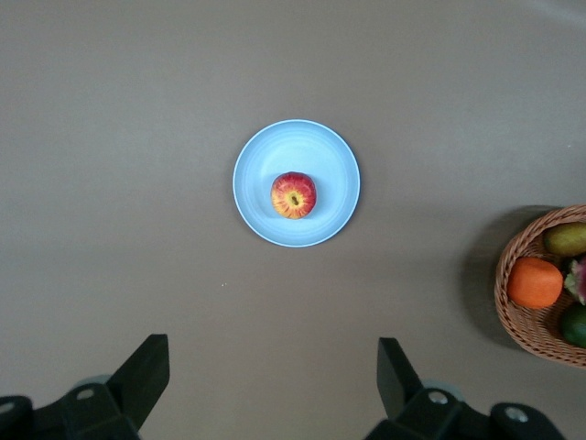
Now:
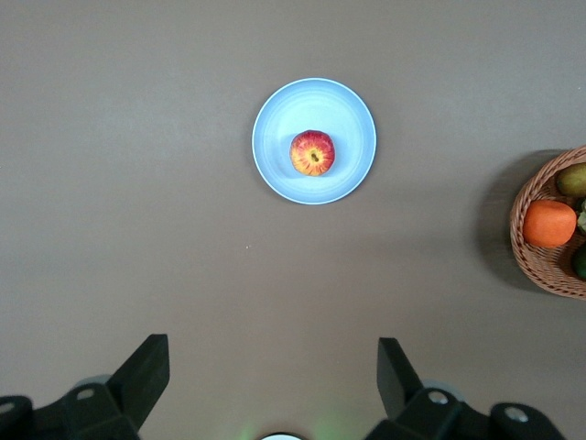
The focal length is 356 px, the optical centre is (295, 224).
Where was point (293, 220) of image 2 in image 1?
[271, 260]
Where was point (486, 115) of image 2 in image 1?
[474, 166]
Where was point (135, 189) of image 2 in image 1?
[112, 218]
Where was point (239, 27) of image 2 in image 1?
[228, 64]
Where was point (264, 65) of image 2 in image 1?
[250, 103]
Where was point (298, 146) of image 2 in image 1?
[277, 188]
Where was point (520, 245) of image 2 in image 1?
[504, 303]
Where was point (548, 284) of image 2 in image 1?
[533, 346]
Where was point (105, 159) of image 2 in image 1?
[84, 185]
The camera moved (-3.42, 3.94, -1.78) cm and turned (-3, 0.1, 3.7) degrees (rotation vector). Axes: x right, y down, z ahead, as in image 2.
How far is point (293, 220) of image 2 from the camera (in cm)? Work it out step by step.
In image 1: (271, 260)
Lens distortion: small
Without the rotation = (271, 260) rotated by (3, -0.1, -3.7) degrees = (272, 243)
Shift in y = 243 - 220 = 23 px
Pixels from centre = 243 - 224 = 19 px
Depth = (focal length × move down - pixels from centre × move ahead) / shift = (356 × 3.94 - 19 × (-1.78)) / 23 = (1402.64 - (-33.82)) / 23 = 1436.46 / 23 = 62.5 cm
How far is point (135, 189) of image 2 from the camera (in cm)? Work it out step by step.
In image 1: (112, 218)
Lens distortion: small
Without the rotation = (112, 218) rotated by (3, -0.1, -3.7) degrees = (110, 211)
Shift in x = 110 - 135 = -25 px
Pixels from centre = 110 - 295 = -185 px
Depth = (focal length × move right - pixels from centre × move ahead) / shift = (356 × (-3.42) - (-185) × (-1.78)) / (-25) = (-1217.52 - 329.3) / (-25) = -1546.82 / (-25) = 61.9 cm
